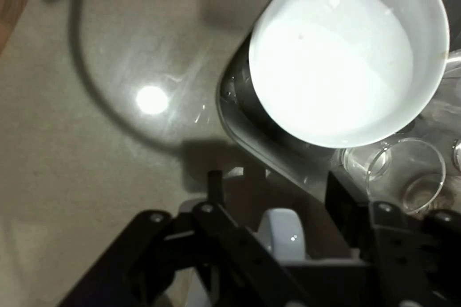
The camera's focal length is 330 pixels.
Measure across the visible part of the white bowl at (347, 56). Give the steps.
Actual span: about 15.8 cm
Edge pixels: (251, 73), (443, 73)
Span in pixels = 443 - 251 = 192 px
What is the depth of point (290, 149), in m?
0.33
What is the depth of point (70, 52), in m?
0.16
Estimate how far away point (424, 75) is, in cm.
28.5
